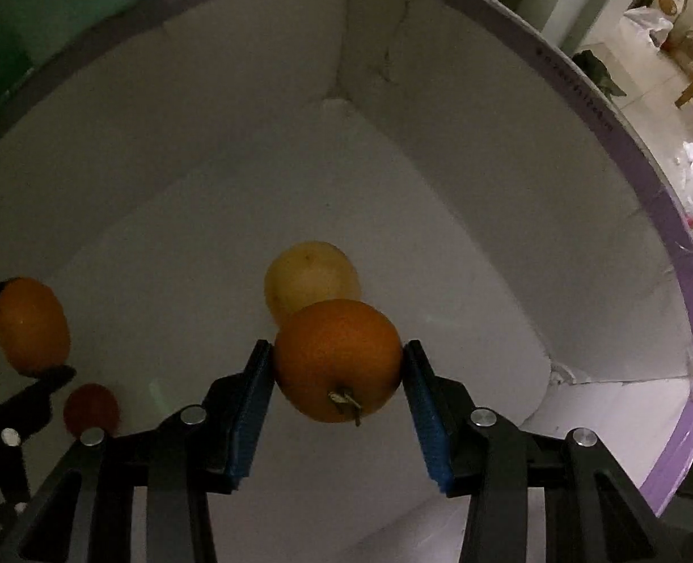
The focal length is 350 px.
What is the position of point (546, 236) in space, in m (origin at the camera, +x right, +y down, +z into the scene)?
(0.090, -0.019, 0.138)

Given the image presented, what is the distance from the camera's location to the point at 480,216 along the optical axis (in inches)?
6.71

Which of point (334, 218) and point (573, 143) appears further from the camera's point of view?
point (334, 218)

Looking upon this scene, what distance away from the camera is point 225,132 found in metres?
0.17

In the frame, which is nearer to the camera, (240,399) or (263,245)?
(240,399)

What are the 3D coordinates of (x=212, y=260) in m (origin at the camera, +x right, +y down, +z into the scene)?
(-0.070, -0.011, 0.173)

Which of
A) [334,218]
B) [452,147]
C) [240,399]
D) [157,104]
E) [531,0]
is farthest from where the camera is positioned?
[531,0]

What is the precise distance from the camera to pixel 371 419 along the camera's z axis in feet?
0.53

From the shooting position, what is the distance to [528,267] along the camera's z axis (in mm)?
158

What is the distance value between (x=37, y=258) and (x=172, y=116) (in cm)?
11.7

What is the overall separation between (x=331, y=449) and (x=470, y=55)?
7.39 inches

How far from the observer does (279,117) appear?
0.619 ft

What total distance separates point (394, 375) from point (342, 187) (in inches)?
4.55

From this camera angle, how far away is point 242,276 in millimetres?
173

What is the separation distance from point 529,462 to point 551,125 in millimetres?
113

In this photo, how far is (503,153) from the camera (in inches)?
5.27

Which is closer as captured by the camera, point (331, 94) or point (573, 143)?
point (573, 143)

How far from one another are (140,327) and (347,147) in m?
0.15

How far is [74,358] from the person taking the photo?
155 mm

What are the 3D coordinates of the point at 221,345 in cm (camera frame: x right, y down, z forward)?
(-6.2, 3.2, 16.4)

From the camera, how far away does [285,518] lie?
146mm

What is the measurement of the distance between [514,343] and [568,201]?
8.6 centimetres

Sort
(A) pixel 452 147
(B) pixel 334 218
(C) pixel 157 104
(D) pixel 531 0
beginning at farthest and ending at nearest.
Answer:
1. (D) pixel 531 0
2. (B) pixel 334 218
3. (A) pixel 452 147
4. (C) pixel 157 104
